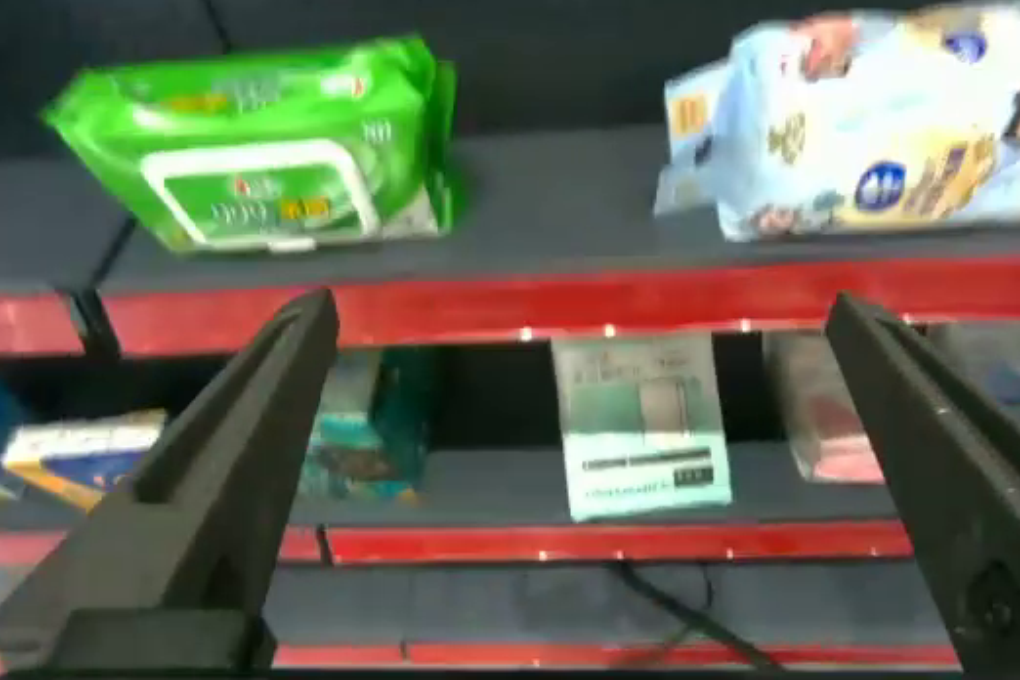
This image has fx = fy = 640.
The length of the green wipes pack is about 19.1 cm.
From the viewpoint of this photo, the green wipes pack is 33.3 cm away.
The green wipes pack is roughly 10.8 cm across.
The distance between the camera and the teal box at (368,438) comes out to 59.6 cm.
